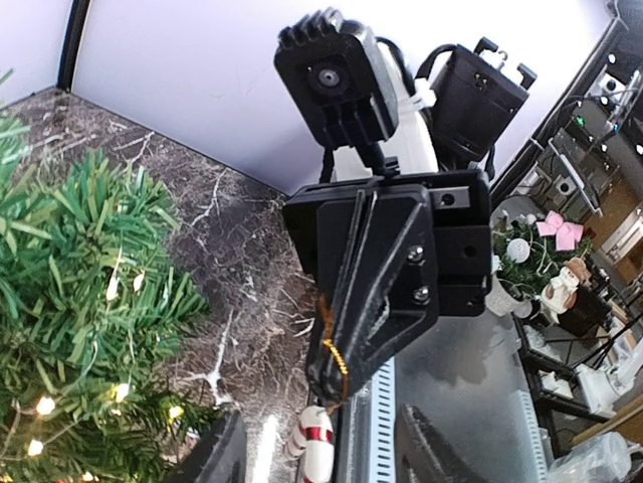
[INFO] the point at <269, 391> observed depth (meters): 0.364
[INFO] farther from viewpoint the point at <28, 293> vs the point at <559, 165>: point at <559, 165>
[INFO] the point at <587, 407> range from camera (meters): 0.610
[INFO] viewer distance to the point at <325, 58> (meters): 0.108
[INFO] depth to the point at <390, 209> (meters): 0.133
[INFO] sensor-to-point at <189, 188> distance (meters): 0.550
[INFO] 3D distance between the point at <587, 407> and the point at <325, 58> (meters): 0.981
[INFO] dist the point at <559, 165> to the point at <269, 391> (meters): 0.687
